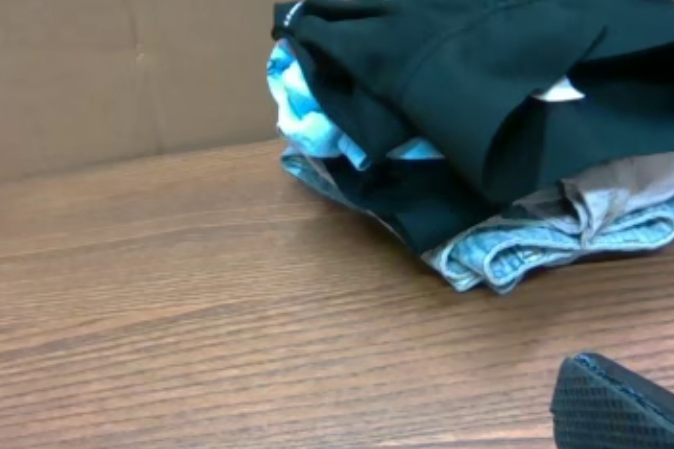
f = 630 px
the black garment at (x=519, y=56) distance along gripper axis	24.9 cm
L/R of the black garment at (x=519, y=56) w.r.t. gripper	right
